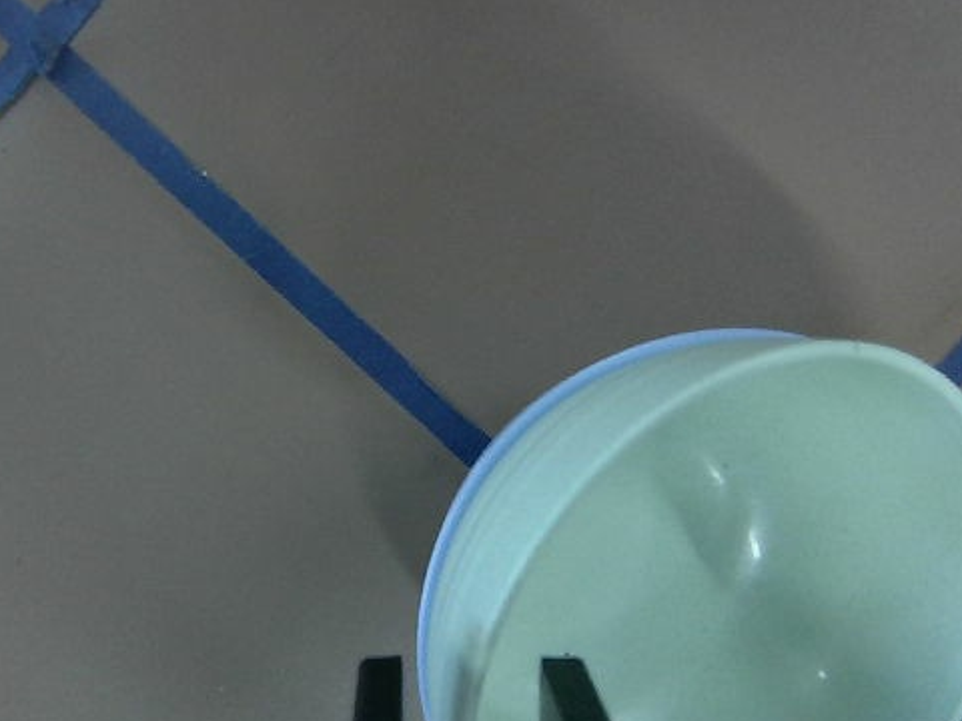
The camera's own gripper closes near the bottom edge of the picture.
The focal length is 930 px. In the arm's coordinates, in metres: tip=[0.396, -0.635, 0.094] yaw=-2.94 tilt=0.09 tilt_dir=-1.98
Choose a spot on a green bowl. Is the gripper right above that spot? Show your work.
Green bowl: pixel (752, 521)
Where the gripper would land: (458, 672)
Offset right in the image ≈ 0.080 m
Offset up in the image ≈ 0.017 m
Image right, in the arm's axes = (cos(yaw), sin(yaw)) = (cos(-2.94), sin(-2.94)) = (-0.980, -0.200)
Image up, in the arm's axes = (-sin(yaw), cos(yaw)) = (0.200, -0.980)
Move = offset right · image right + offset up · image up = 0.080 · (-0.980, -0.200) + 0.017 · (0.200, -0.980) = (-0.075, -0.033) m
New position = tip + move = (0.396, -0.635) + (-0.075, -0.033) = (0.321, -0.668) m
Length of the move = √((-0.075)² + (-0.033)²) = 0.082 m
Lined up (within 0.02 m)? 0.082 ≥ 0.02, so no
